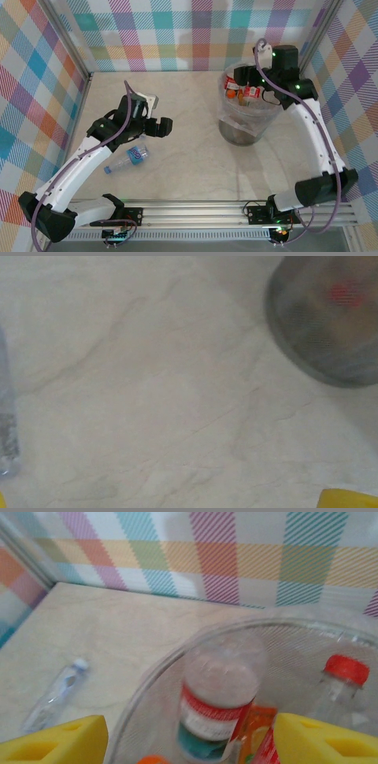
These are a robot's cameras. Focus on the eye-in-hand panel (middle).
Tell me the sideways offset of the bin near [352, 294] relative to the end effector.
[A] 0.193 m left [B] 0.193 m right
B
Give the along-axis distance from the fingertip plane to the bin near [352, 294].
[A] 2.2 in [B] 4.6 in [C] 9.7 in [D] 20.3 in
C
